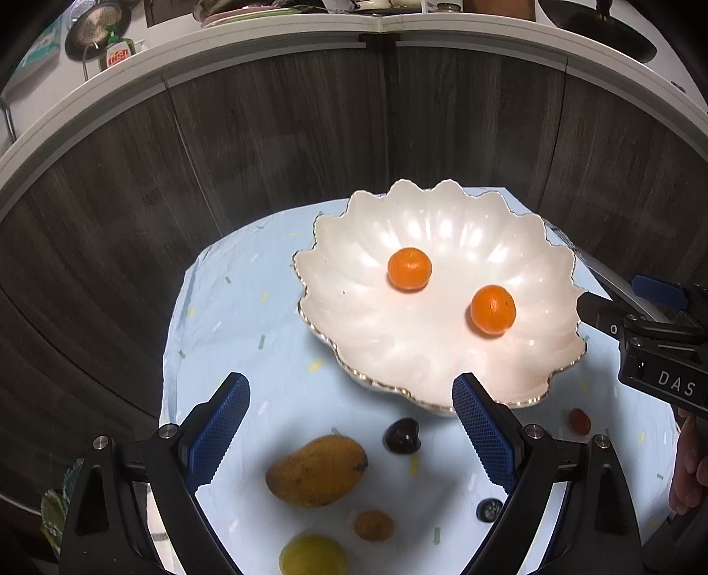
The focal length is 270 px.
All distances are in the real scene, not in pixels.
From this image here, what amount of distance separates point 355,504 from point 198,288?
0.31 m

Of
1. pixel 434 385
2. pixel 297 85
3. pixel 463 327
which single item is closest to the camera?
pixel 434 385

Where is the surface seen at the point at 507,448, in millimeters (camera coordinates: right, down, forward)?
(46, 43, 61)

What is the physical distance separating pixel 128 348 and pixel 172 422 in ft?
1.02

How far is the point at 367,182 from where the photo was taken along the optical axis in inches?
24.44

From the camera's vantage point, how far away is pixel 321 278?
0.848ft

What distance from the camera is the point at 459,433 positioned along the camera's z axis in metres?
0.19

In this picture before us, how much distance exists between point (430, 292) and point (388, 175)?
1.619 feet

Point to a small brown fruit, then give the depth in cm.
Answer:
(374, 525), 13.5 cm

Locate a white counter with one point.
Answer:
(309, 40)

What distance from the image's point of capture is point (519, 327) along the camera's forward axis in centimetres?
23.6

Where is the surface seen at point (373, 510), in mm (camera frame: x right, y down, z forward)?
(16, 156, 158)

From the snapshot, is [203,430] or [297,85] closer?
[203,430]

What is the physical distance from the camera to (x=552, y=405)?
0.612ft

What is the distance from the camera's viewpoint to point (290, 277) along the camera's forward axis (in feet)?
1.04

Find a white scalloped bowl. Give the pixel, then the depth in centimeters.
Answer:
[363,301], 27.8 centimeters

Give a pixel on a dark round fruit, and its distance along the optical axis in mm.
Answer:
(489, 509), 136 mm

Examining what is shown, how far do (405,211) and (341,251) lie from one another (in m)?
0.10

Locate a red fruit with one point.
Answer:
[579, 420]

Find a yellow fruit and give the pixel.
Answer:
(312, 555)

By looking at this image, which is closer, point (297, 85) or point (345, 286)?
point (345, 286)

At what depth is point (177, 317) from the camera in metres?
0.28

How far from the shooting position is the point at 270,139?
394 mm
